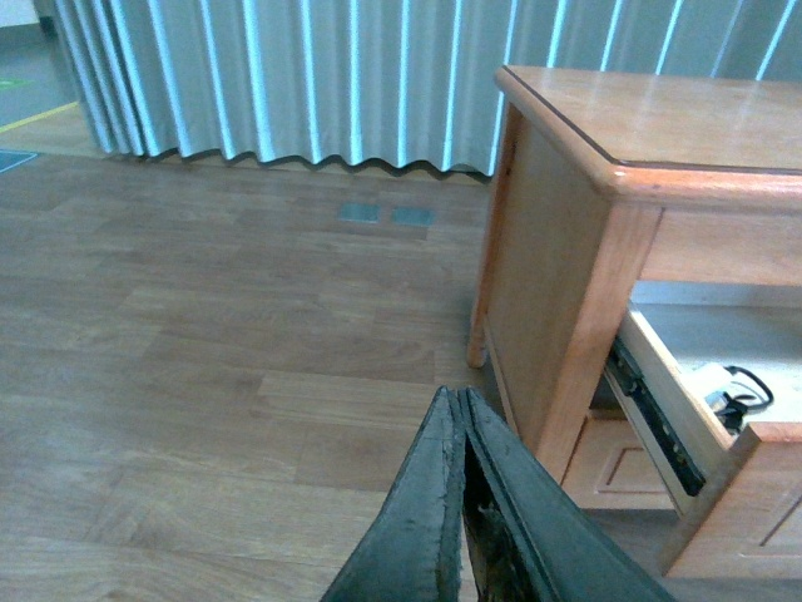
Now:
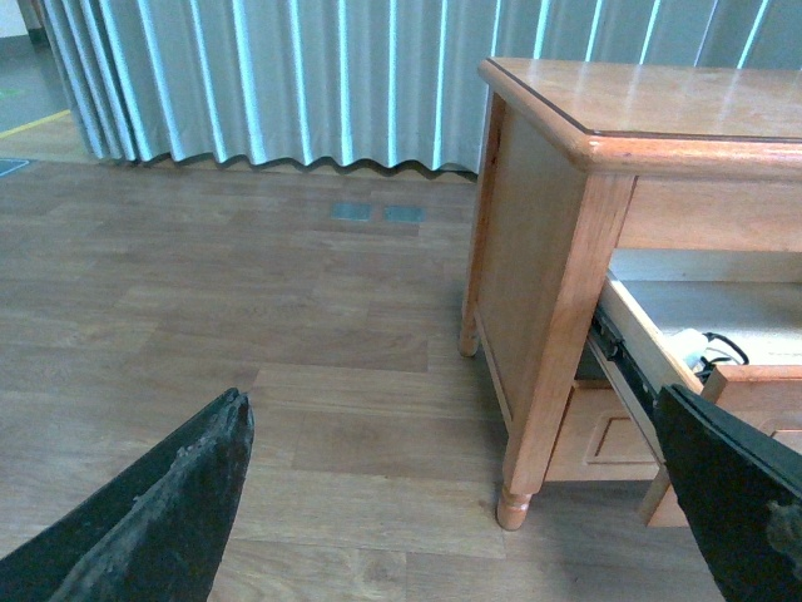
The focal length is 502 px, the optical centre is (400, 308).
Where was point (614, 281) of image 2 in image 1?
[635, 312]
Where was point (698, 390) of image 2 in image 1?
[727, 444]
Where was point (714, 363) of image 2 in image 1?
[739, 402]
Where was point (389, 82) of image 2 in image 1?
[400, 81]
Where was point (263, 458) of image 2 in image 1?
[265, 471]
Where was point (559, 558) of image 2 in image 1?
hidden
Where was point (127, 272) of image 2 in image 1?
[132, 272]
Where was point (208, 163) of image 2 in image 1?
[215, 160]
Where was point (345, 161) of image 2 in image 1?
[354, 160]
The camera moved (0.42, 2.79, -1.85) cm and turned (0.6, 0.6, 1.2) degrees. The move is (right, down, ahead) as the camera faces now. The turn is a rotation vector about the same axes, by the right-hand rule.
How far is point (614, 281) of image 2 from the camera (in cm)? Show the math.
Match in image 1: (635, 312)
Lens distortion: small
Corrected for the turn = (635, 312) rotated by (-0.6, -0.6, -1.2) degrees = (629, 312)
Shift in y = 312 − 281 = 31 px
Pixels from centre = 312 − 308 = 4 px
Depth = (focal length × move down − pixels from centre × move ahead) / shift = (502 × 2.79 − 4 × (-1.85)) / 31 = (1400.58 − (-7.4)) / 31 = 1407.98 / 31 = 45.4 cm
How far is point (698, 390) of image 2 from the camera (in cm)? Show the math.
Match in image 1: (727, 444)
Lens distortion: small
Corrected for the turn = (727, 444) rotated by (-0.6, -0.6, -1.2) degrees = (723, 442)
Shift in y = 442 − 390 = 52 px
Pixels from centre = 442 − 308 = 134 px
Depth = (focal length × move down − pixels from centre × move ahead) / shift = (502 × 2.79 − 134 × (-1.85)) / 52 = (1400.58 − (-247.9)) / 52 = 1648.48 / 52 = 31.7 cm
